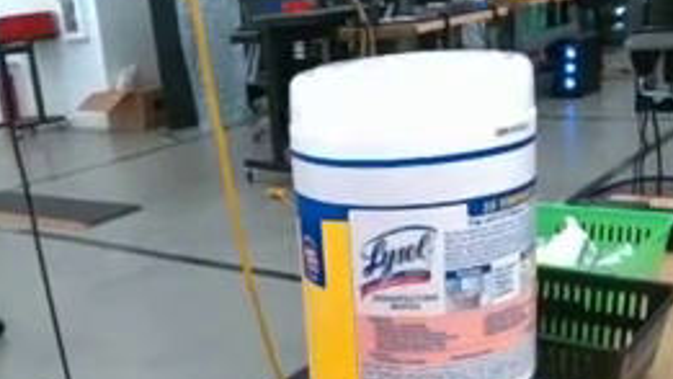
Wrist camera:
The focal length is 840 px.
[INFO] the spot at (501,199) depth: 34 cm
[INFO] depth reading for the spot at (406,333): 35 cm
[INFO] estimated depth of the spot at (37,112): 592 cm
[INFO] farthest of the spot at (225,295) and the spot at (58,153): the spot at (58,153)
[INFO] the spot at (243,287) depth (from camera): 284 cm
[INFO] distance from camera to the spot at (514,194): 35 cm
